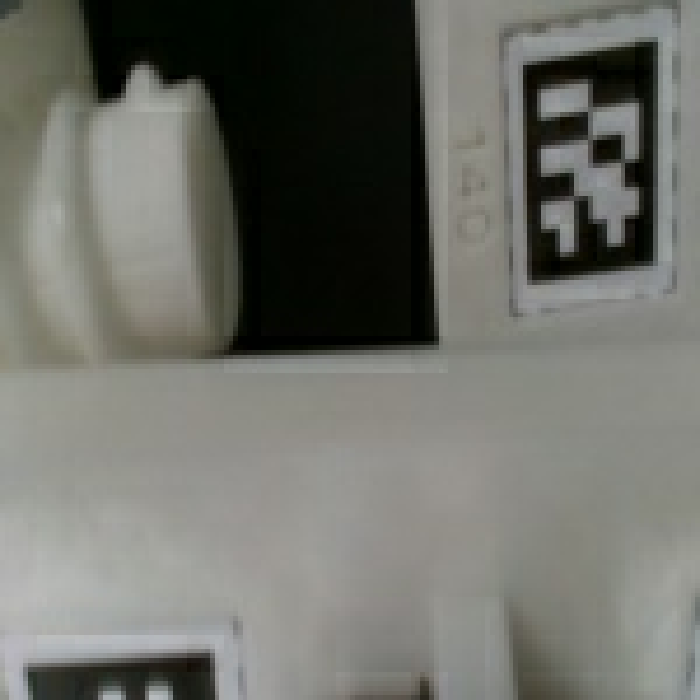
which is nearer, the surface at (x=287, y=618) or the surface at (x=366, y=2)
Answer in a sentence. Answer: The surface at (x=287, y=618) is closest.
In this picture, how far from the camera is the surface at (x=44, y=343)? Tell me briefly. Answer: 9.3 cm from the camera.
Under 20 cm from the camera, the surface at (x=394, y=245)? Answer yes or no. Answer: Yes
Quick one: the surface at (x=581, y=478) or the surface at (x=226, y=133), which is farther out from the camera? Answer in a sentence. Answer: The surface at (x=226, y=133) sits farther back.
